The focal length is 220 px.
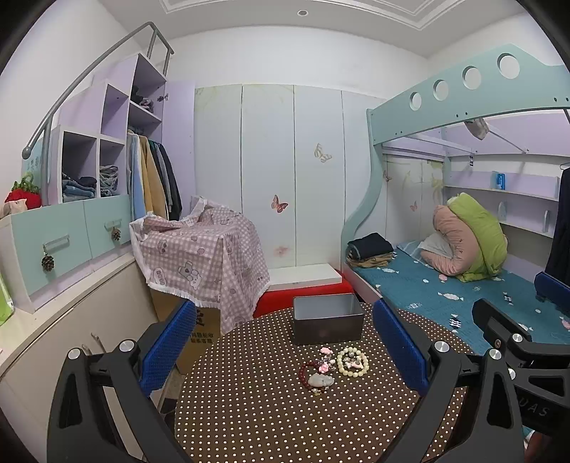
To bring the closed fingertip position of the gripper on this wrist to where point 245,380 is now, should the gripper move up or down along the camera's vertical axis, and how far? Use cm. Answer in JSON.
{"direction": "down", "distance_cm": 21.3}

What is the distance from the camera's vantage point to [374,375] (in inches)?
12.18

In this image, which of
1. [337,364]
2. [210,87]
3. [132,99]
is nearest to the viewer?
[337,364]

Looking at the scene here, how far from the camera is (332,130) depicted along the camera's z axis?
1572 millimetres

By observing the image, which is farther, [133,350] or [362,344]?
[362,344]

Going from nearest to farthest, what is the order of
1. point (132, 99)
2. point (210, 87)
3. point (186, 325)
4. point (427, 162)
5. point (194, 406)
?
point (186, 325)
point (194, 406)
point (132, 99)
point (210, 87)
point (427, 162)

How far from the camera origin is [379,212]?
1.755 meters

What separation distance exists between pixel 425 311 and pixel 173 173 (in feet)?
5.896

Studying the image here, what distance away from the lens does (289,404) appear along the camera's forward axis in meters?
0.272

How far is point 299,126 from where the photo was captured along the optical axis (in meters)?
1.539

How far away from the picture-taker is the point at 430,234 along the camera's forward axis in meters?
1.864

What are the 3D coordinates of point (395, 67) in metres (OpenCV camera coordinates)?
(1.107, -1.727, 1.513)

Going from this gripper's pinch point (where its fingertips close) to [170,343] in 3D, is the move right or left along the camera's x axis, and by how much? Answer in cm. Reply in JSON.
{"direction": "left", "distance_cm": 5.0}

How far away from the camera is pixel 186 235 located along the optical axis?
0.925 meters

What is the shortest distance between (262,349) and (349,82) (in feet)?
6.650

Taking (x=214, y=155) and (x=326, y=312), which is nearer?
(x=326, y=312)

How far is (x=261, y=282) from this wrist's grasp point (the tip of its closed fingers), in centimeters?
131.0

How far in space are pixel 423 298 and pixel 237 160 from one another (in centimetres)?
153.3

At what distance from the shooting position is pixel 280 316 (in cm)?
53.4

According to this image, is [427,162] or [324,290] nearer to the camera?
[324,290]

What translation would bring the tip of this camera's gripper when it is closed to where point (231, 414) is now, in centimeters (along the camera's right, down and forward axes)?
(-8.2, 22.9, 11.6)

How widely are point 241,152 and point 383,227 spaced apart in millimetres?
1328

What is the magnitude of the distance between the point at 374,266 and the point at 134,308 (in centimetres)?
151.6

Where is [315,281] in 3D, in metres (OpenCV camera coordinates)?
(0.199, 0.291, 1.480)

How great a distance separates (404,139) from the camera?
1593 mm

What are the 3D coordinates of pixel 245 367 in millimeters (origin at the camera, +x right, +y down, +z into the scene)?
(-75, 240, 357)

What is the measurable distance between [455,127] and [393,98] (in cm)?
97.2
